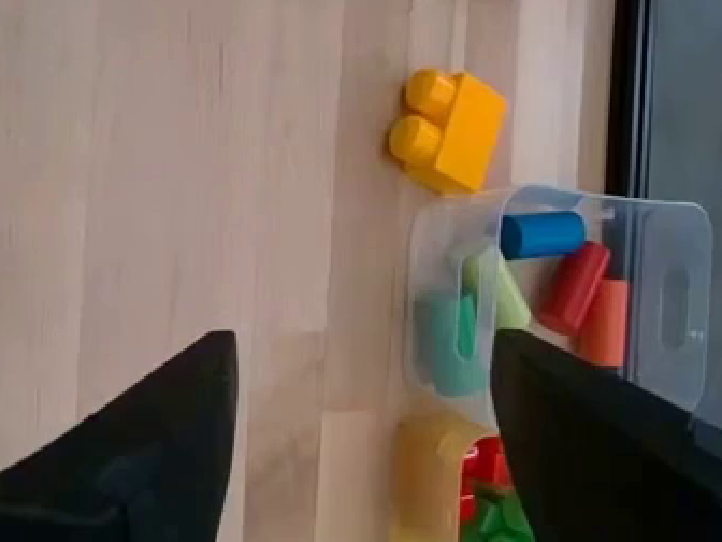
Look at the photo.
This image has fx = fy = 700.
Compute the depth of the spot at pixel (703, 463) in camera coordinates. 2.8 in.
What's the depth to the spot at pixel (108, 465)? 2.5 in.
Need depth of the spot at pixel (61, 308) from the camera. 12.6 in.
